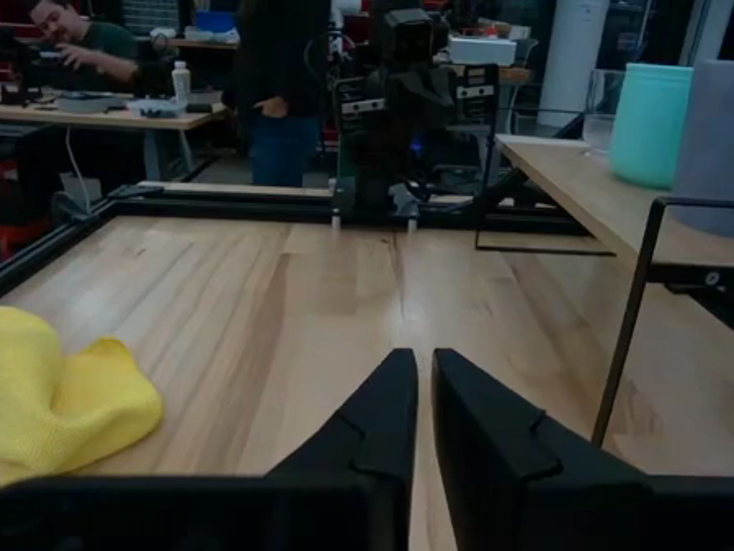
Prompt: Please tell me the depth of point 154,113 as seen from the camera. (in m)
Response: It's 2.038 metres away.

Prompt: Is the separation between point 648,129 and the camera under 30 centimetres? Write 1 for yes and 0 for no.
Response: 0

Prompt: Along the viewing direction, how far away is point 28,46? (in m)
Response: 2.223 metres, roughly.

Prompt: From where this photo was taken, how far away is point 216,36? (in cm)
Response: About 410.6 centimetres.

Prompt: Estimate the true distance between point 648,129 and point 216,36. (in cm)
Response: Straight line: 429.5 centimetres.

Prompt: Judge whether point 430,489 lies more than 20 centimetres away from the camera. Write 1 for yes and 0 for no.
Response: 1

